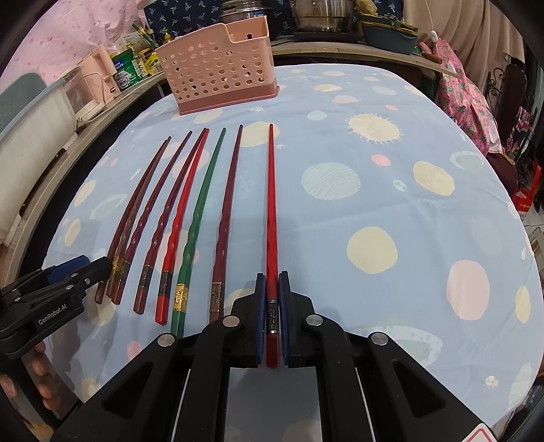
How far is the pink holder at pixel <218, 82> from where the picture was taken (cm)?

26.6 centimetres

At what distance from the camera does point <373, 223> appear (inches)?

5.4 inches

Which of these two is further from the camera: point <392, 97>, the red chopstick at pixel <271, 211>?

point <392, 97>

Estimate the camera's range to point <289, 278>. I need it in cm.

12.8 centimetres

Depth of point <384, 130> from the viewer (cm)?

19.8 centimetres

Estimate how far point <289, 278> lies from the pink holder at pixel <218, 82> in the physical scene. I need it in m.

0.312 metres

